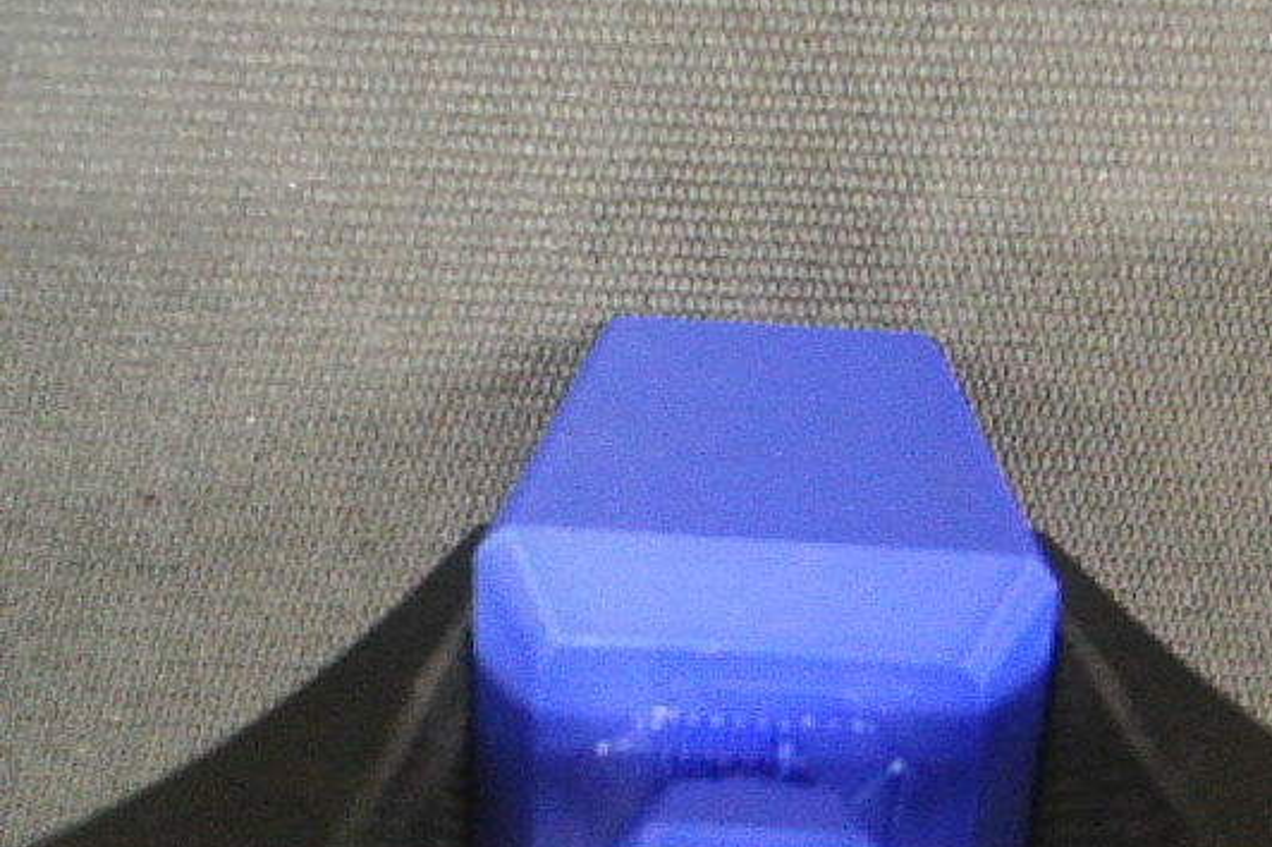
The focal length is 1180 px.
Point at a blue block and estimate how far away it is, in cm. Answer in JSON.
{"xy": [768, 587], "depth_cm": 8.5}
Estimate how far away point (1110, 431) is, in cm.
17.0
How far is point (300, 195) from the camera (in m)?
0.16
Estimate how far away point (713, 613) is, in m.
0.09
